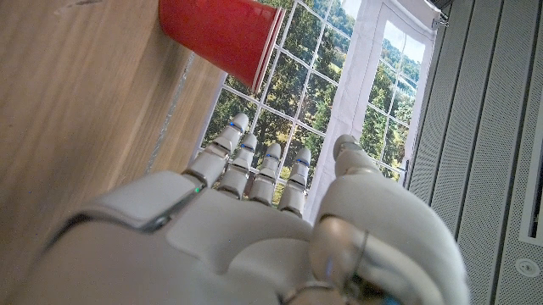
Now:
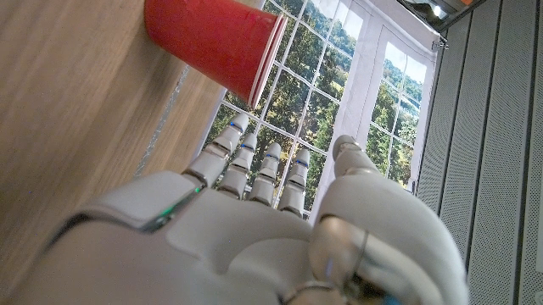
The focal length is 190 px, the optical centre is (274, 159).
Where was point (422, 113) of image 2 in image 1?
[418, 93]
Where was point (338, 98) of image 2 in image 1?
[337, 80]
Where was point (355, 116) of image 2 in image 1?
[352, 97]
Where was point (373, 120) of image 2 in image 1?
[370, 101]
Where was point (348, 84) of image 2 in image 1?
[346, 65]
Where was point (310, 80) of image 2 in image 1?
[308, 63]
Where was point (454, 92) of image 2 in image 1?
[454, 71]
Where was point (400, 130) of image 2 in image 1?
[396, 111]
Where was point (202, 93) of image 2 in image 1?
[205, 78]
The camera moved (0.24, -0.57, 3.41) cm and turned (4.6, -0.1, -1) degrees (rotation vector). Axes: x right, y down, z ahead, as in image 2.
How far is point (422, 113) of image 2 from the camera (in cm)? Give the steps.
Same point in image 1: (418, 93)
Lens distortion: small
Corrected for the turn = (418, 93) rotated by (-4.6, 0.1, 1) degrees = (416, 112)
Shift in x = 416 - 422 = -6 px, too small to triangulate
Depth ~ 84.9 cm
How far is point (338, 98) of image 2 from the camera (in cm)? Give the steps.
Same point in image 1: (337, 80)
Lens distortion: small, but non-square pixels can throw off triangulation
Depth ~ 72.4 cm
